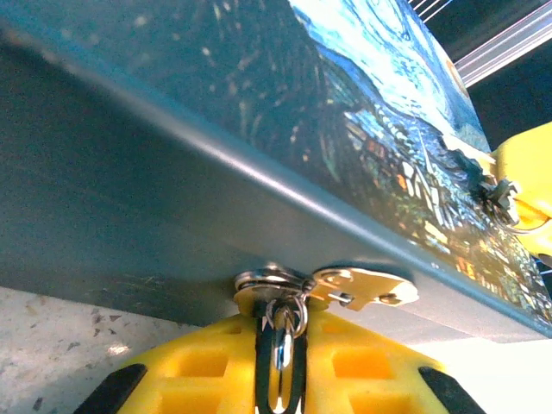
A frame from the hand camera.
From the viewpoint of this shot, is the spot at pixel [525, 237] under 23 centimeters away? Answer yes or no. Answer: yes
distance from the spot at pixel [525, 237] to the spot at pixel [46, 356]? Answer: My estimate is 12.9 centimeters.
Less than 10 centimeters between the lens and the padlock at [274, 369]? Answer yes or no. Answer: yes
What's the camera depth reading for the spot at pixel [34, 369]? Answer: I'd say 7.2 centimeters.
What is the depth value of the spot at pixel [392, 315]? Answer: Maybe 9.1 centimeters.
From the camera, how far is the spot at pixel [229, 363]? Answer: It's 6.4 centimeters away.
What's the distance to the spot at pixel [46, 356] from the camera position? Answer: Looks like 7.4 centimeters.
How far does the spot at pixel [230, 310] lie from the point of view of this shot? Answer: Its depth is about 8.4 centimeters.
